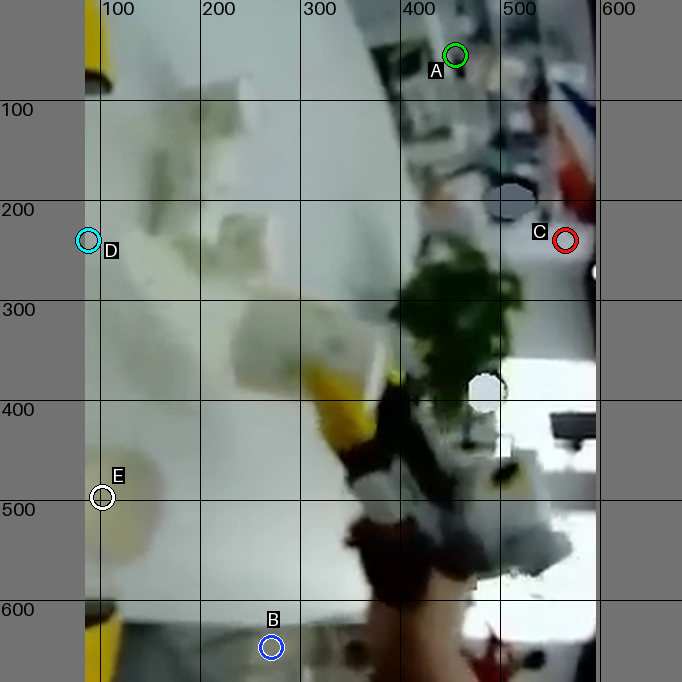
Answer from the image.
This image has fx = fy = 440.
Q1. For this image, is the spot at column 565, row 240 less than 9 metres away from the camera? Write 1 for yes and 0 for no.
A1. 1

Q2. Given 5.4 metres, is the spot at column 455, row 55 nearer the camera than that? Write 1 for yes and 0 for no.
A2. 1

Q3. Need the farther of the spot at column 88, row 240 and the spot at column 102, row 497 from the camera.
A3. spot at column 88, row 240

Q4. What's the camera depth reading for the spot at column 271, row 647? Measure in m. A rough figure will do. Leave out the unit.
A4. 1.8

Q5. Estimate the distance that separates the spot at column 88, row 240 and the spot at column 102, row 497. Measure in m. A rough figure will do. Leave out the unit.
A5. 0.2

